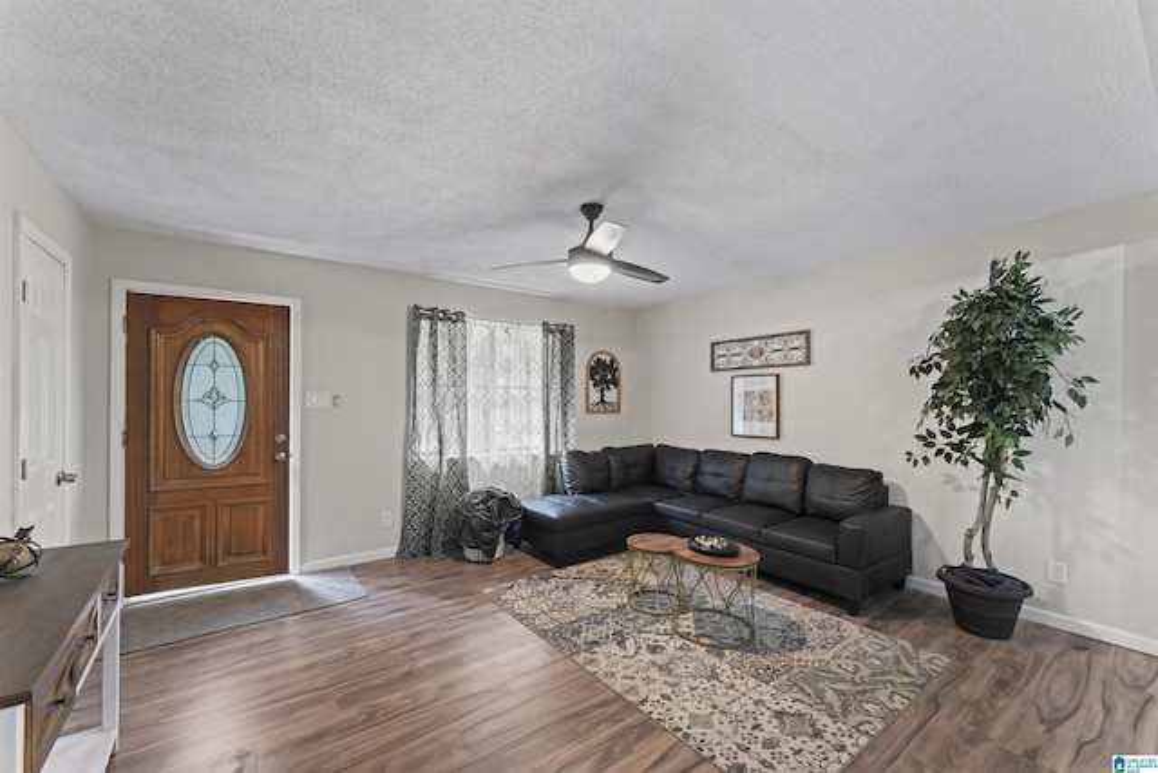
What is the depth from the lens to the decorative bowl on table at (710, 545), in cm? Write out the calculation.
Opposite edges: (688, 542), (739, 549)
True size across the view ≈ 31.3 cm
Size in the image = sqrt((739 - 688)^2 + (549 - 542)^2) = 51 px
Focal length ≈ 490 px
Distance from the camera = focal length * true size / size in the image = 490 * 31.3 / 51 = 300.7 cm
